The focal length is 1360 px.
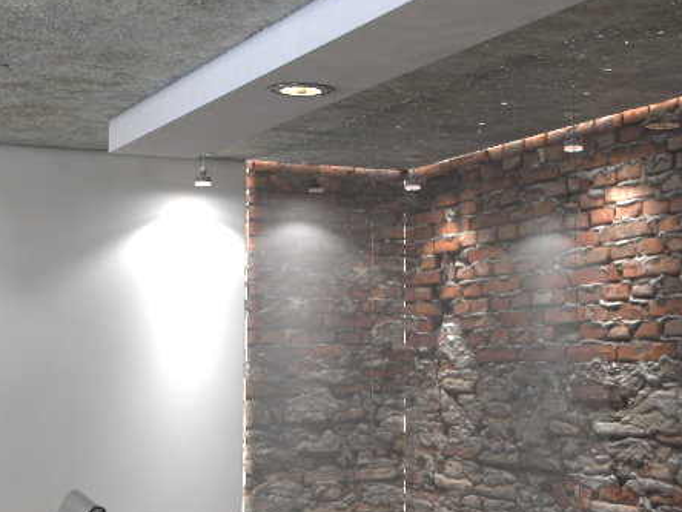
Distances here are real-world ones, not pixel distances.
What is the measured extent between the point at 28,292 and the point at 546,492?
3.05 meters

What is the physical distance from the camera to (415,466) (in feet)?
16.7

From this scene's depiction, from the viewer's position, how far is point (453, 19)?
340cm

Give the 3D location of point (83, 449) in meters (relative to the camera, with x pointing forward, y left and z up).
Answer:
(6.50, 1.17, -0.89)

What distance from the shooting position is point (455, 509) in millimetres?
4812

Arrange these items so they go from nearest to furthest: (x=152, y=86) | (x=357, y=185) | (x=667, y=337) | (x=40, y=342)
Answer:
1. (x=667, y=337)
2. (x=152, y=86)
3. (x=357, y=185)
4. (x=40, y=342)

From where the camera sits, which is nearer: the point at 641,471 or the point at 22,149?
the point at 641,471

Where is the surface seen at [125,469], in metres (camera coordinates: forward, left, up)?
(6.57, 0.99, -0.99)

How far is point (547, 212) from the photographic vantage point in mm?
4307

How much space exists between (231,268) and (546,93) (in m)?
2.83

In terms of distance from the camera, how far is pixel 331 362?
585cm

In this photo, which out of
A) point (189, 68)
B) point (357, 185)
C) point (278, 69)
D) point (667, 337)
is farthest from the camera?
point (357, 185)

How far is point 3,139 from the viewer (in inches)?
248

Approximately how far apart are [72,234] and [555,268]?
298 centimetres

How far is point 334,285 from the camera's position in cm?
585

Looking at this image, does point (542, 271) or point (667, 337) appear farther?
point (542, 271)

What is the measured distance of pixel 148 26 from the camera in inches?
163

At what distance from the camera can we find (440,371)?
4946 millimetres

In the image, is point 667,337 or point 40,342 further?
point 40,342

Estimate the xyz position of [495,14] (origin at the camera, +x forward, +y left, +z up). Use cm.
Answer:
(335, -38, 60)

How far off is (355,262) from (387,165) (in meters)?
0.48

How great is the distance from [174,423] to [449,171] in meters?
2.38

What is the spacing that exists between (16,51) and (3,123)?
57.6 inches
